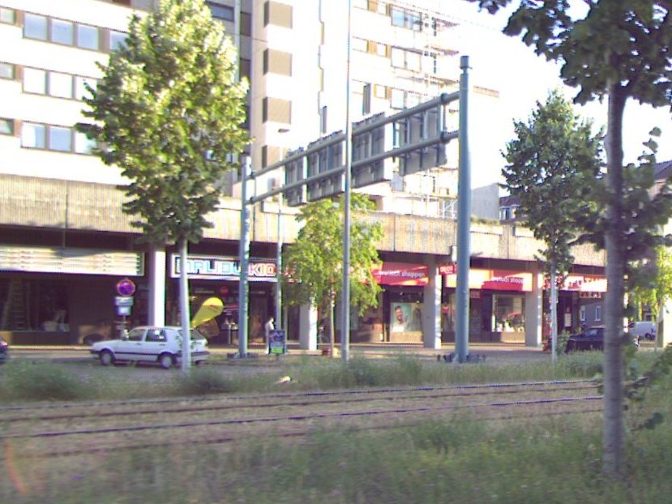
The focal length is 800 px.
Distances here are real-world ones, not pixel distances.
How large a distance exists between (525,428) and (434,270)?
115ft

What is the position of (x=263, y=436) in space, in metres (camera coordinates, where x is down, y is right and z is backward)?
(1.72, -0.68, -7.95)

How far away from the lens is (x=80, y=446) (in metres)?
7.90

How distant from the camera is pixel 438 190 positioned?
56.5 m

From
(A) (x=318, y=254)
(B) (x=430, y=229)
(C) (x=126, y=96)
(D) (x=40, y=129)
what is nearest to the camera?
(C) (x=126, y=96)

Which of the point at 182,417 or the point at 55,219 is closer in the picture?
the point at 182,417

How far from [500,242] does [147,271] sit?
59.4 feet

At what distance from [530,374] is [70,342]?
24.9 m

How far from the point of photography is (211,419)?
9.89 m

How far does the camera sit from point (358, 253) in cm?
3347

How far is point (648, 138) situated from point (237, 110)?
1120cm

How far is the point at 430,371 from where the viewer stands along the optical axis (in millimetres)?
16844

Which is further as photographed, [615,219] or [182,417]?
[182,417]

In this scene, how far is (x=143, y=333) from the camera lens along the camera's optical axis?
29861 millimetres

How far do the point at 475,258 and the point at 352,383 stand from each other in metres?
36.7

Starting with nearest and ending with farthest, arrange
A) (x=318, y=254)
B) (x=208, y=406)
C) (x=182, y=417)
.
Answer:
(x=182, y=417) < (x=208, y=406) < (x=318, y=254)

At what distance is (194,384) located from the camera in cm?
1438

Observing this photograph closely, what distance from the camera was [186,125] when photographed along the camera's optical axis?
16433 mm

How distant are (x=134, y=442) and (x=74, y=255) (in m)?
29.6

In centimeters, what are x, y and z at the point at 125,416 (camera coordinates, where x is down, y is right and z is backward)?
(198, -254, -1049)

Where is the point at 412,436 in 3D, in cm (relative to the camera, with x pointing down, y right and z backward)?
(173, 75, -772)

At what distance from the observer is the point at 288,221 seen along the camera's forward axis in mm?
37937

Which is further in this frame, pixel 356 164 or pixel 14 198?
pixel 14 198
